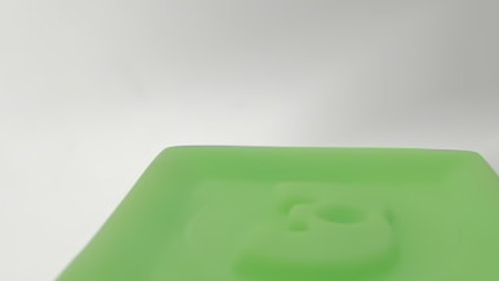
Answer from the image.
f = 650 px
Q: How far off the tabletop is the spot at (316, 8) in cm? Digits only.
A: 0.0
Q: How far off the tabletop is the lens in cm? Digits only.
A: 22.5
